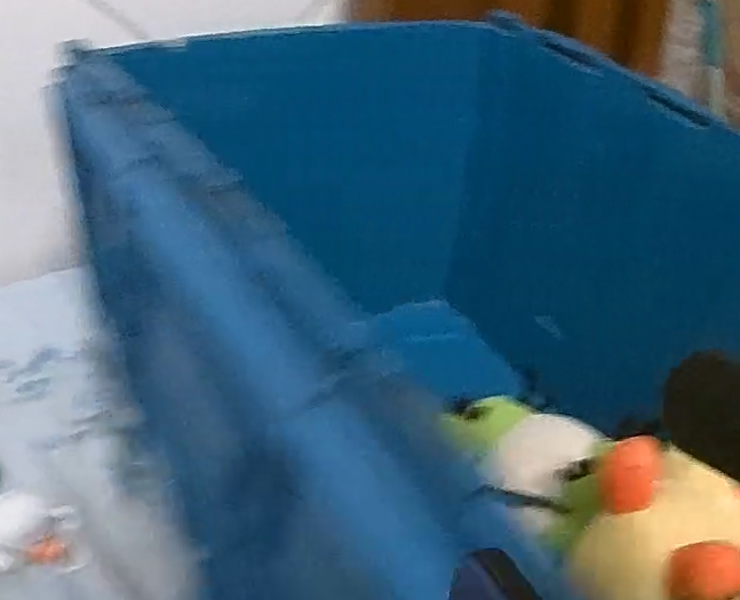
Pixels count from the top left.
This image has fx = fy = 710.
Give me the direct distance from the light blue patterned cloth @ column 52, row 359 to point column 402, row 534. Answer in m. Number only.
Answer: 0.533
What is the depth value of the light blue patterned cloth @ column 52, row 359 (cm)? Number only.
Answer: 60.3
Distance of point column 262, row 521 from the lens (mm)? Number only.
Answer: 229
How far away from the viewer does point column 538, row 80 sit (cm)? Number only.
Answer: 59.0
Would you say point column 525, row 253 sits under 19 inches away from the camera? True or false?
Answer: false
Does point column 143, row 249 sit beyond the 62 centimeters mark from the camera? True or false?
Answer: false
